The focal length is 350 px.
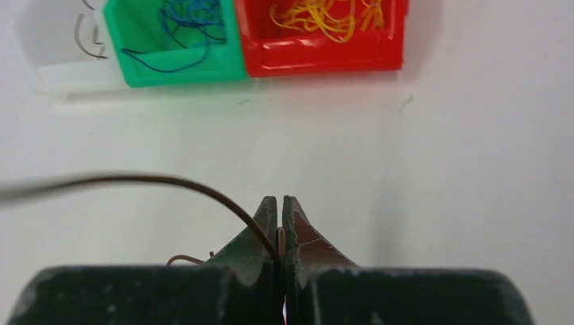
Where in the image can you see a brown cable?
(166, 180)

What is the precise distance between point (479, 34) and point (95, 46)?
0.393 m

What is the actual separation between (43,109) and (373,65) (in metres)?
0.363

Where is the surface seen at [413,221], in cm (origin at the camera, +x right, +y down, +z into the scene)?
(8.3, 3.8, 22.8)

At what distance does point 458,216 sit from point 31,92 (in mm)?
466

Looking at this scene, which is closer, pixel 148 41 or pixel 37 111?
pixel 148 41

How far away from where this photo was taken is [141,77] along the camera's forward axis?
1.012ft

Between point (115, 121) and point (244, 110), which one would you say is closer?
point (244, 110)

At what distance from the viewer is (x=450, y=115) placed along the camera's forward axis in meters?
0.249

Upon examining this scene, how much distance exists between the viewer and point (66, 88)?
34.3 centimetres

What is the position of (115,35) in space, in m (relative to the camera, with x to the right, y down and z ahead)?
(-0.147, -0.109, 0.295)

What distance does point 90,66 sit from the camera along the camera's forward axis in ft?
1.053

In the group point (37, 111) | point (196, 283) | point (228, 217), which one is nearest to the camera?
point (196, 283)

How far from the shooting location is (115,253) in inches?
11.10

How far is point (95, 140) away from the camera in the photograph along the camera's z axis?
0.342 m

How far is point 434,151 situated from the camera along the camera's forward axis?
9.54 inches

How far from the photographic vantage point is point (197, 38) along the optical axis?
34.8cm

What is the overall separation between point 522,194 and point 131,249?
285mm
